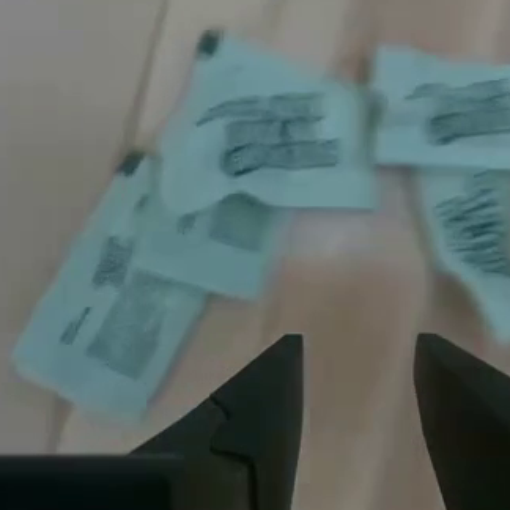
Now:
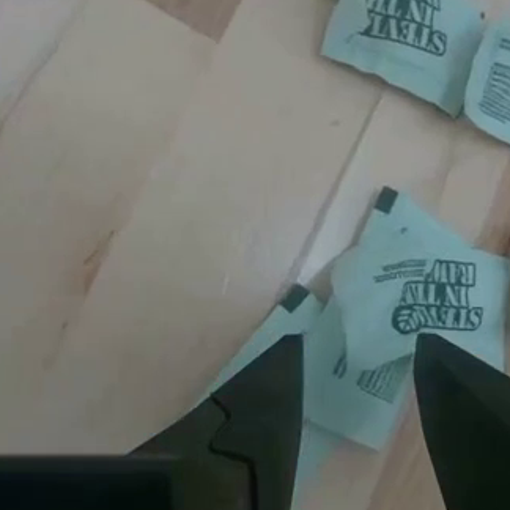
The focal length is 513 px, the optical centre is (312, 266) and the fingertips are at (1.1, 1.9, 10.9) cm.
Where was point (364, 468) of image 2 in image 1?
[242, 321]
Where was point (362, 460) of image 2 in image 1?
[239, 313]
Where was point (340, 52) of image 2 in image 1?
out of view
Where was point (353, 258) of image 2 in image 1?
[178, 109]
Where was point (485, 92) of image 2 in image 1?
out of view
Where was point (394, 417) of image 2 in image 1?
[260, 266]
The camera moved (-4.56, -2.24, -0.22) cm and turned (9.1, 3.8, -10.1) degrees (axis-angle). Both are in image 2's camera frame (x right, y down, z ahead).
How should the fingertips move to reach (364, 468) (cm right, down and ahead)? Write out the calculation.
In image 1: (242, 321)
Lens distortion: small
Corrected for the turn = (242, 321) rotated by (-9.1, -3.8, 10.1) degrees = (188, 389)
Parallax in x = 188 - 364 = -176 px
Pixels from centre = 188 - 312 = -124 px
Depth = (focal length · move right - pixels from centre · move ahead) / parallax = (513 · (-4.56) - (-124) · (-0.22)) / (-176) = (-2339.28 - 27.28) / (-176) = -2366.56 / (-176) = 13.4 cm
Right of the camera = (x - centre x) · depth / focal length = (364 - 312) · 13.4 / 513 = 1.4 cm
Down from the camera = (y - centre y) · depth / focal length = (468 - 266) · 13.4 / 513 = 5.3 cm
Offset = (right, down, depth) - fingertips = (1.4, 5.3, 13.4) - (1.1, 1.9, 10.9) = (0.3, 3.4, 2.5) cm
Is that point where the fingertips would close? no
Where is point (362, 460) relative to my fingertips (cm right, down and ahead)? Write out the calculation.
In image 1: (239, 313)
Lens distortion: small
Corrected for the turn = (239, 313) rotated by (-9.1, -3.8, 10.1) degrees = (187, 380)
Parallax in x = 187 - 362 = -175 px
Pixels from centre = 187 - 312 = -125 px
Depth = (focal length · move right - pixels from centre · move ahead) / parallax = (513 · (-4.56) - (-125) · (-0.22)) / (-175) = (-2339.28 - 27.5) / (-175) = -2366.78 / (-175) = 13.5 cm
Right of the camera = (x - centre x) · depth / focal length = (362 - 312) · 13.5 / 513 = 1.3 cm
Down from the camera = (y - centre y) · depth / focal length = (460 - 266) · 13.5 / 513 = 5.1 cm
Offset = (right, down, depth) - fingertips = (1.3, 5.1, 13.5) - (1.1, 1.9, 10.9) = (0.2, 3.2, 2.6) cm
Is that point where the fingertips would close? no
